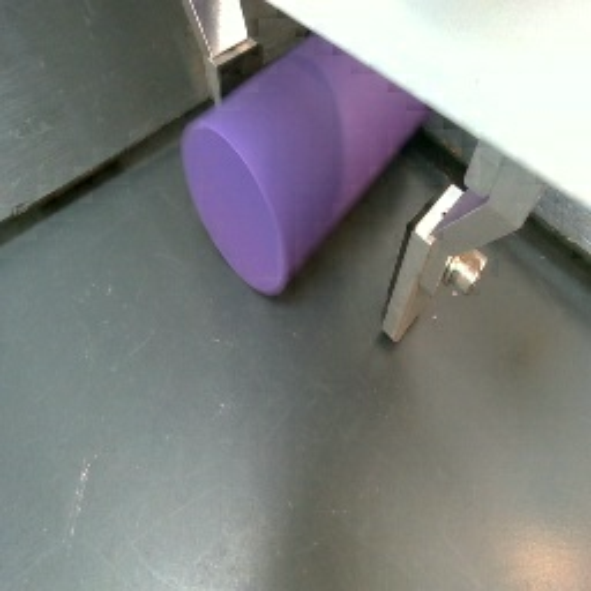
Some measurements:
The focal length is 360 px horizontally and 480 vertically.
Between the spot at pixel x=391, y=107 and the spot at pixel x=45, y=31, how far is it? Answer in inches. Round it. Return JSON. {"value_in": 5}
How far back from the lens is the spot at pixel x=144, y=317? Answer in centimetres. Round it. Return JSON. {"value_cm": 13}
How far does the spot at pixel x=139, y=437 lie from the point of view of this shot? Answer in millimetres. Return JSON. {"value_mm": 116}
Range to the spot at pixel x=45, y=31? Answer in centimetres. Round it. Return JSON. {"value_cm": 14}
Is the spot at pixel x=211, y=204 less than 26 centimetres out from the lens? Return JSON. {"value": true}
